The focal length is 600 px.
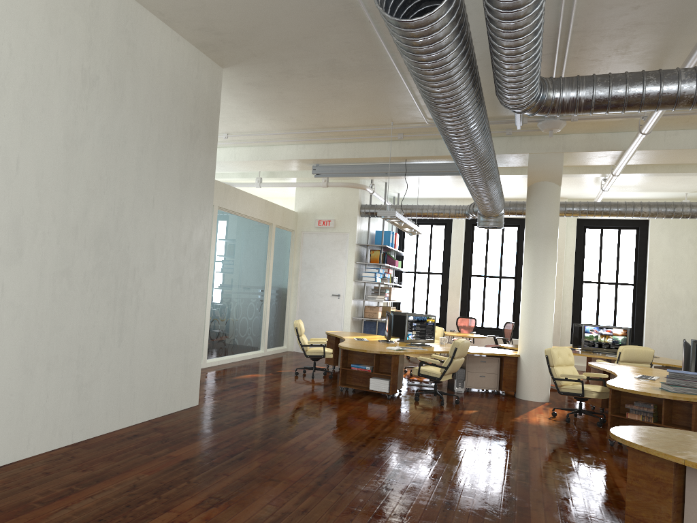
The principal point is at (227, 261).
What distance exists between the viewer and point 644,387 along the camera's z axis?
707cm

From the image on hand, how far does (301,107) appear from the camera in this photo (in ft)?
31.1

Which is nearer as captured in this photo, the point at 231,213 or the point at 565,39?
the point at 565,39

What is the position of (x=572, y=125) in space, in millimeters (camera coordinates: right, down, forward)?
(5371, -2115, 9400)

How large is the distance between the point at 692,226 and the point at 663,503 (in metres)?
13.9

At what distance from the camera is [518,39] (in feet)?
13.2

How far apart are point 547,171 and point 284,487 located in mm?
7898

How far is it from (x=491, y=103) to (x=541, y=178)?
2.38 m

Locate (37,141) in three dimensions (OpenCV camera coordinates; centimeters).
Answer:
(-161, -101, 508)

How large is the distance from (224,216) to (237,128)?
1.75m

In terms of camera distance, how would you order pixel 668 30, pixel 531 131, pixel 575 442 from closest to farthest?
pixel 668 30
pixel 575 442
pixel 531 131

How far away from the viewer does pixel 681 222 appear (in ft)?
48.6

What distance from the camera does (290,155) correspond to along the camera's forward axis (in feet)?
39.4

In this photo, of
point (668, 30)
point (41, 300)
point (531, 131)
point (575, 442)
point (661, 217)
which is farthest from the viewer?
point (661, 217)

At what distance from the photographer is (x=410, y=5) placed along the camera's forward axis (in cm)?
450

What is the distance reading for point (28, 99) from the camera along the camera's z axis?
4.98 metres

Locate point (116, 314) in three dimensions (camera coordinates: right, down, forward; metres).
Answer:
(-1.15, 0.54, 6.18)

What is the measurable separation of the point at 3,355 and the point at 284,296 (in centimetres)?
1063

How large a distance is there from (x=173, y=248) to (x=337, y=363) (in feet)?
20.8

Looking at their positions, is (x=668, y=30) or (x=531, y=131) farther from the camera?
(x=531, y=131)

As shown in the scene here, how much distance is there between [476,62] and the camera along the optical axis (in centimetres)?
511

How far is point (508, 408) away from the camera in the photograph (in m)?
9.28
